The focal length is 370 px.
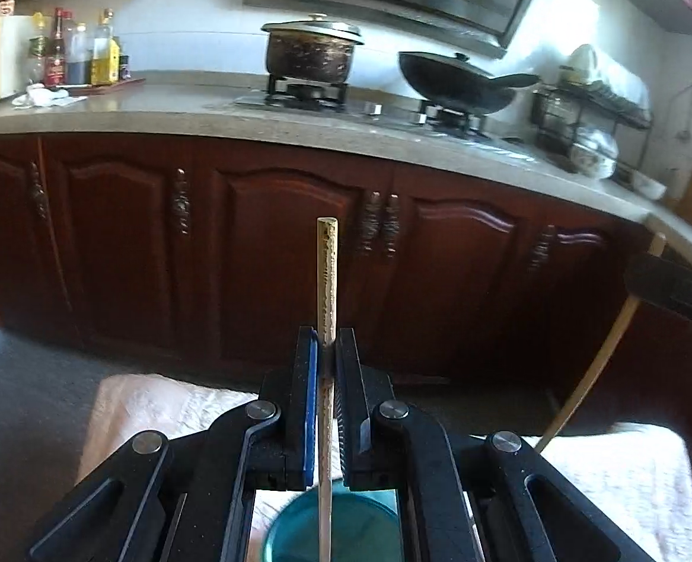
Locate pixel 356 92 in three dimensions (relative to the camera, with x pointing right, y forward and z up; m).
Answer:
(0.042, 1.079, 0.613)

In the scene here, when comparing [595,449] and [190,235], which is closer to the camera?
[595,449]

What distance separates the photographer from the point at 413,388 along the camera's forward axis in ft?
3.66

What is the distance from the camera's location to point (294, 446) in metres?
0.07

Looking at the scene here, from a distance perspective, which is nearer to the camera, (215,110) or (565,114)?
(215,110)

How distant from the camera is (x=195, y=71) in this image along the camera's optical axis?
39.06 inches

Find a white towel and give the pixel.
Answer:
(618, 476)

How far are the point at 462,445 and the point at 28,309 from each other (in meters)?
1.25

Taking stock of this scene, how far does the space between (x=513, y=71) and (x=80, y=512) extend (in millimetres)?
1438

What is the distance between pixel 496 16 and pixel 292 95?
738 millimetres

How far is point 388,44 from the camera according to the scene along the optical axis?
99.9cm

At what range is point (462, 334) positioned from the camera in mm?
946

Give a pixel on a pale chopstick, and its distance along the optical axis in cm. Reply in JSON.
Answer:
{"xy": [326, 281], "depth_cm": 11.9}

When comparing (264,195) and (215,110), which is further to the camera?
(264,195)

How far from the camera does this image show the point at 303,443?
7.4cm

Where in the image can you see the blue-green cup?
[335,559]

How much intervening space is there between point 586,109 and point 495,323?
80.2cm

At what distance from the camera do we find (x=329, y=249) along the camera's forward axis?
0.12 metres

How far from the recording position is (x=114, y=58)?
2.463 feet

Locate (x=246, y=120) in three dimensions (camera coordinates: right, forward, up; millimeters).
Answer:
(-176, 595, 289)
